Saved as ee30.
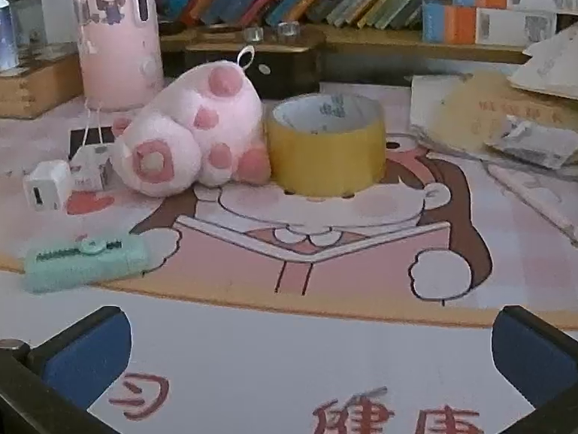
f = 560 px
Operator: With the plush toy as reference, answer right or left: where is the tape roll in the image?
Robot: right
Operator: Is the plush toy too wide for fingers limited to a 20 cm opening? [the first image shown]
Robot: nope
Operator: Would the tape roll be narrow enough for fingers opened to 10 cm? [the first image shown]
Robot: yep
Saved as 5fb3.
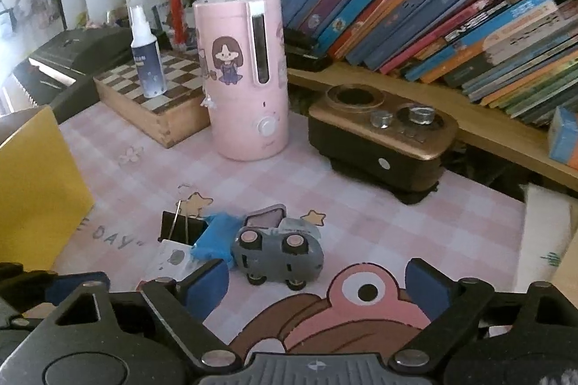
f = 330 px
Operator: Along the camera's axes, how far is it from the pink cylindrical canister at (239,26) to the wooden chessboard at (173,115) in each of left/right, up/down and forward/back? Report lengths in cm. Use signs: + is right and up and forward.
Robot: -10.0, -5.1, 10.4
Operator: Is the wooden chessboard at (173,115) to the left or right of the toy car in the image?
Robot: left
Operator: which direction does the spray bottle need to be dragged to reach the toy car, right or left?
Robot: right
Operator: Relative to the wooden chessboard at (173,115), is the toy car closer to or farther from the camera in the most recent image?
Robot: closer
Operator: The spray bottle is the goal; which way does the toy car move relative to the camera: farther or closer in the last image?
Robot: farther
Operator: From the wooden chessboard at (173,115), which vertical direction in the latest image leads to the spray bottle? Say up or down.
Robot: up
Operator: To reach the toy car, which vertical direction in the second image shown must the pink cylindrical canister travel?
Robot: down
